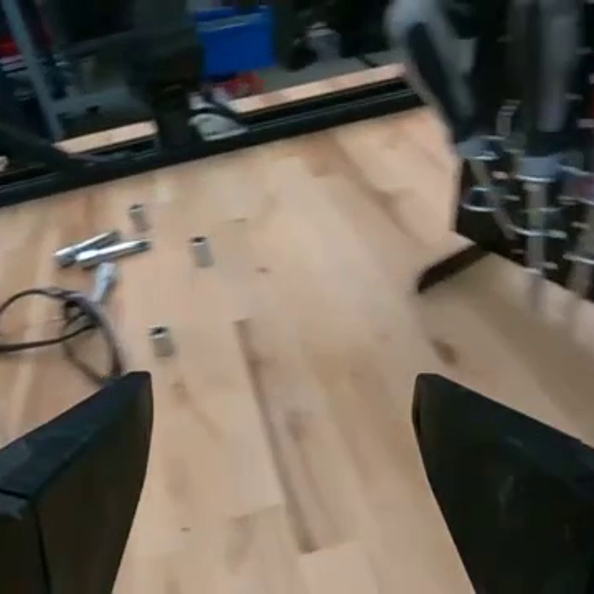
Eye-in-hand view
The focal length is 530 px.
[INFO] fingertip move to the screwdriver seen at <421, 33> (inches): right: 4 / up: 4 / forward: 10
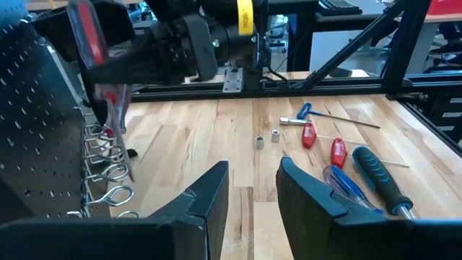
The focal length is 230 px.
[INFO] fingertip move to the black-handled screwdriver seen at <376, 174> (inches): right: 8 / down: 5 / forward: 8
